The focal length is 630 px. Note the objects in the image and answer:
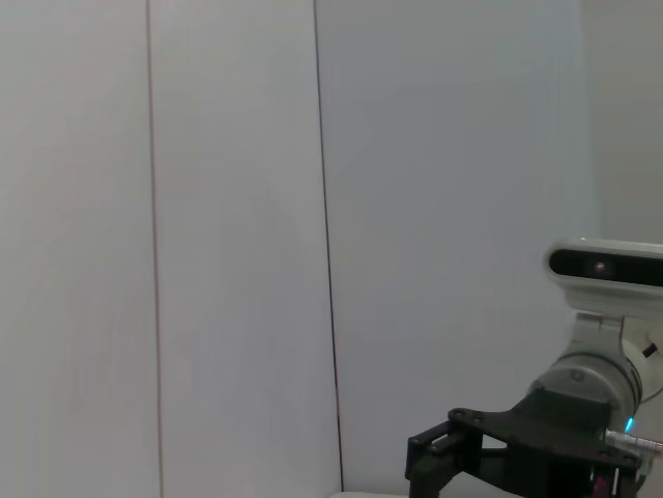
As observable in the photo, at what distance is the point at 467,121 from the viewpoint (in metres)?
0.886

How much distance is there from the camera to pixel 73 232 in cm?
53.1

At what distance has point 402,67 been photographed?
916 millimetres

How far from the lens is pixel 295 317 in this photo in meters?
0.857

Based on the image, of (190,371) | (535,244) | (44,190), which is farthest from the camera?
(535,244)

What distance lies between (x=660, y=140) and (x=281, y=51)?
1.668 feet

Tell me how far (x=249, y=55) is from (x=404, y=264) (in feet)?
1.177

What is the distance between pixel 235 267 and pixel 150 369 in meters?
0.178

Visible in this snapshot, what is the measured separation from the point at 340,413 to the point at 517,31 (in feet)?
1.958

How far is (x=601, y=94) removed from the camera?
84.2 cm

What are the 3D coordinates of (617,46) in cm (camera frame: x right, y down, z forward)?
(38.2, -26.8, 83.1)

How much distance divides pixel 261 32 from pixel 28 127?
16.12 inches

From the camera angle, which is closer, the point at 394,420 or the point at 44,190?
the point at 44,190

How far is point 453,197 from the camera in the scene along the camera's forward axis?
2.931 feet

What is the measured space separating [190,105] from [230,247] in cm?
16.6

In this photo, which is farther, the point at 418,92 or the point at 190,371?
the point at 418,92

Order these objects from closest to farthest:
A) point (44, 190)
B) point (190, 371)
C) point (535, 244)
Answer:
point (44, 190) < point (190, 371) < point (535, 244)

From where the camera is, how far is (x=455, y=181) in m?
0.892

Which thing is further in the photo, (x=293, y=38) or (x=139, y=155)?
(x=293, y=38)

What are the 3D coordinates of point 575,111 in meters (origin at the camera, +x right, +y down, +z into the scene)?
(0.333, -0.186, 0.845)

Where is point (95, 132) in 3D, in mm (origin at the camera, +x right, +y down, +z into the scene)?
(-201, -105, 560)

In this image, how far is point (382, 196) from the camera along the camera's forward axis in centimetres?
92.9

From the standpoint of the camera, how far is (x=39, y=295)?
499 millimetres
